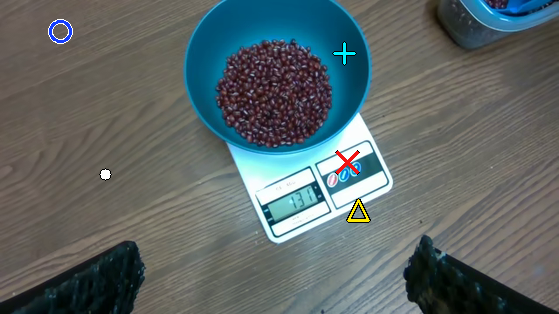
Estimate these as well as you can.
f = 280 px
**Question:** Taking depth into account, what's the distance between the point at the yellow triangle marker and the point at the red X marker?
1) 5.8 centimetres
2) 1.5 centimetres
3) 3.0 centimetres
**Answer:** 1) 5.8 centimetres

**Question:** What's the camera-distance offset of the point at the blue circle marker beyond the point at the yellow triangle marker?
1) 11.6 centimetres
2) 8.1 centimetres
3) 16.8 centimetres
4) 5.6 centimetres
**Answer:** 4) 5.6 centimetres

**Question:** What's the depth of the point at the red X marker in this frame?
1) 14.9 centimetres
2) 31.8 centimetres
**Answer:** 2) 31.8 centimetres

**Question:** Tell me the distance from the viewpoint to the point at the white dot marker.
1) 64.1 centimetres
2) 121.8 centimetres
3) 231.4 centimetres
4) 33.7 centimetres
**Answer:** 4) 33.7 centimetres

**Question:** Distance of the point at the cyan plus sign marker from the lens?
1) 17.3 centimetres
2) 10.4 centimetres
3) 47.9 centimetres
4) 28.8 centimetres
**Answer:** 4) 28.8 centimetres

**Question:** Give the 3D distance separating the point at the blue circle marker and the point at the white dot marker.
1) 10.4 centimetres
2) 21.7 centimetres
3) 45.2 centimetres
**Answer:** 2) 21.7 centimetres

